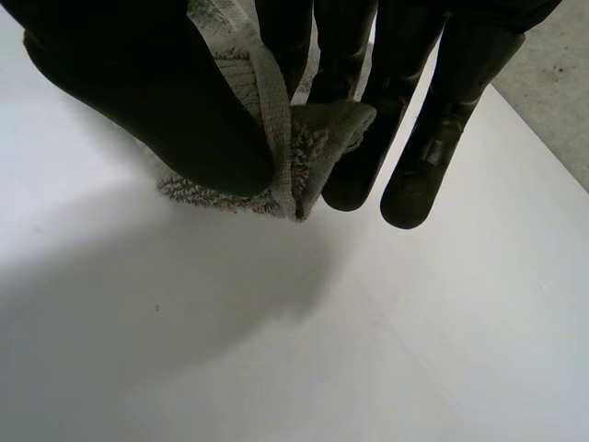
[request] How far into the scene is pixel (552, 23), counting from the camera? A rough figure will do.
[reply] 0.52 m
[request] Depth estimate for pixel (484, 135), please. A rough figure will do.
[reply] 0.46 m
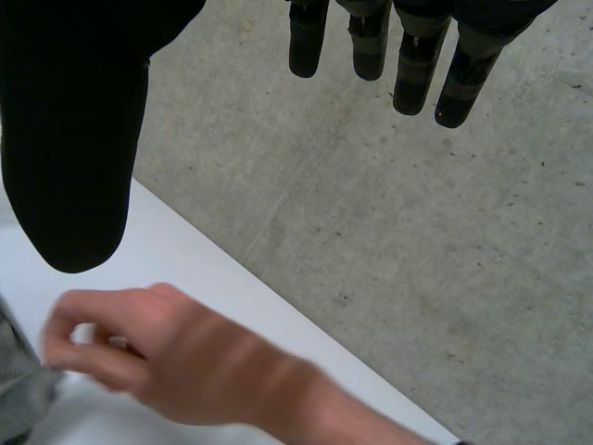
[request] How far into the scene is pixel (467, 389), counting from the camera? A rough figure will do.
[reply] 0.61 m
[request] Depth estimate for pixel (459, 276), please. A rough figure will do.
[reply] 0.61 m
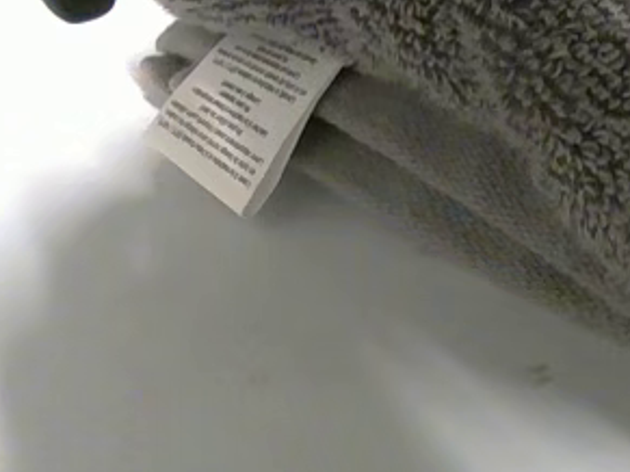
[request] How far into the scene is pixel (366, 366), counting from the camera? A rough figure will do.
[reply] 0.29 m
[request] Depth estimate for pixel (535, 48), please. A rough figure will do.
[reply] 0.23 m
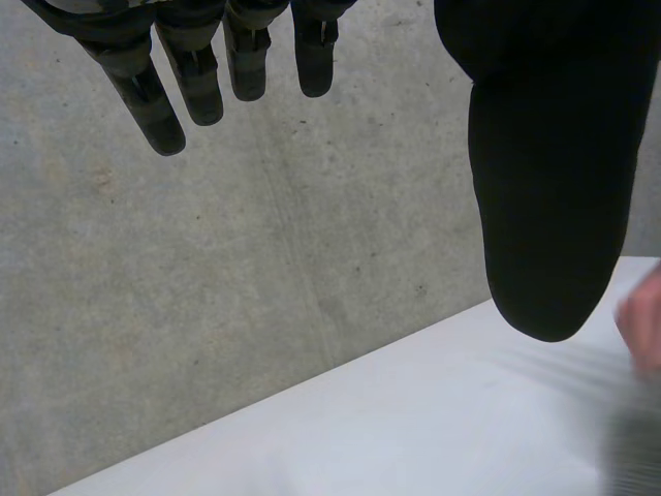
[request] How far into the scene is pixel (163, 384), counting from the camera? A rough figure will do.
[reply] 0.62 m
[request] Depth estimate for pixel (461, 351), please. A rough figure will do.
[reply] 0.65 m
